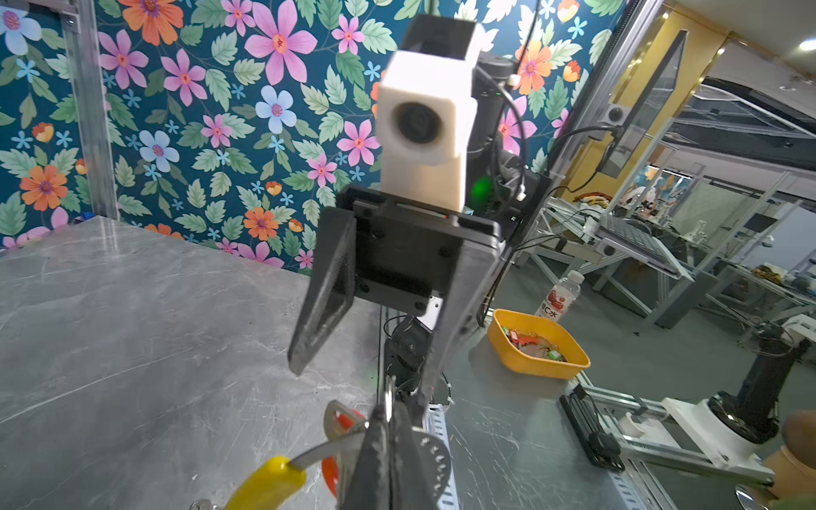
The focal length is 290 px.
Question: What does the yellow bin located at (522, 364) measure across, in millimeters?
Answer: 258 millimeters

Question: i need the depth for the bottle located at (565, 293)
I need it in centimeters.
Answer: 84.3 centimeters

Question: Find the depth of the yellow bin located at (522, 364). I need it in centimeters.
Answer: 67.4 centimeters

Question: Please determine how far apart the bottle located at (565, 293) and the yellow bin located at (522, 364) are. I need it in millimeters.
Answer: 299 millimeters

